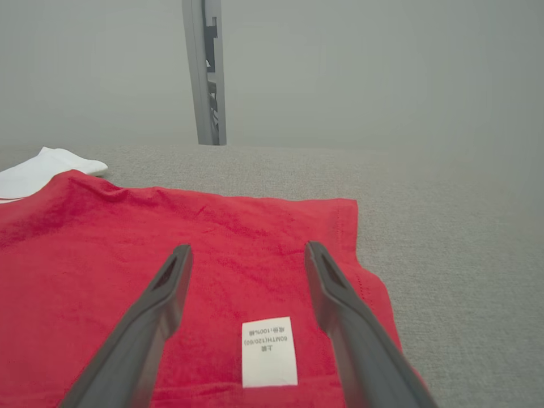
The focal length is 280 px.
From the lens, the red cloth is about 19 centimetres away.
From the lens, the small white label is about 14 centimetres away.
